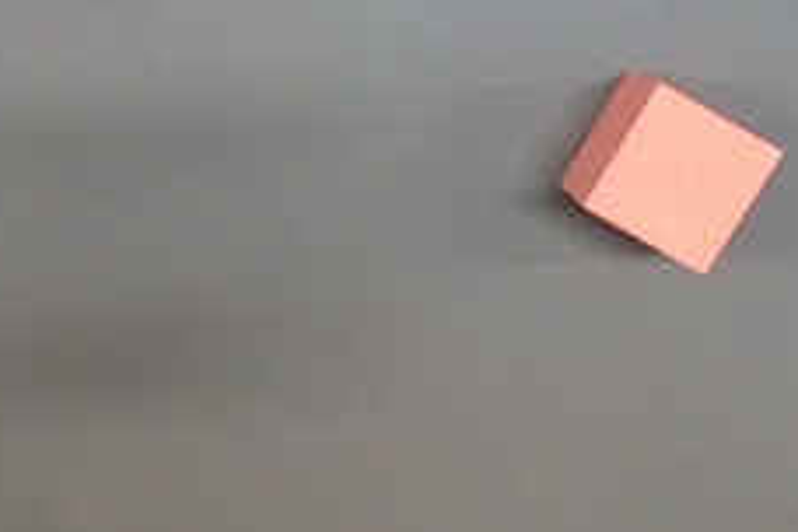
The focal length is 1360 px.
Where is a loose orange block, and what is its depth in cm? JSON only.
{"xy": [670, 173], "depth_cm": 54.4}
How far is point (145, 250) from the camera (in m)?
0.627
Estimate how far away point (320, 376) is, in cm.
63.4
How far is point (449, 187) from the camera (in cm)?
61.4
